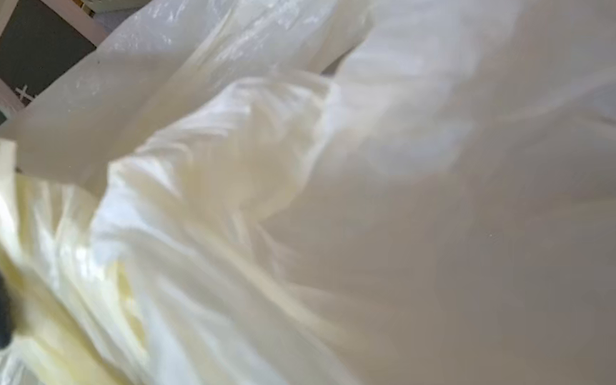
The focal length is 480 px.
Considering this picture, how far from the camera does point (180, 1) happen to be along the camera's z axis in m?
0.13

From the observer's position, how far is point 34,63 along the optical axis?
0.762 feet

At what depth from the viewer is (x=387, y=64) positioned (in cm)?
9.1

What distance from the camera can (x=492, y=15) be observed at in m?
0.09

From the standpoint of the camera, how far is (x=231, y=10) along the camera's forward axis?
131mm

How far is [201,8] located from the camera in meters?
0.13

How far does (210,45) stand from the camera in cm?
12.9

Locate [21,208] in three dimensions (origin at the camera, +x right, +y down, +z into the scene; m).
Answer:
(-0.050, 0.003, 0.075)

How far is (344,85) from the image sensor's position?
0.09 metres

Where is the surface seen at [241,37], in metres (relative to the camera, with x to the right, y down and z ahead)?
(-0.018, -0.038, 0.126)

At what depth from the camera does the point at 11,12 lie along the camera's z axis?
0.711 ft
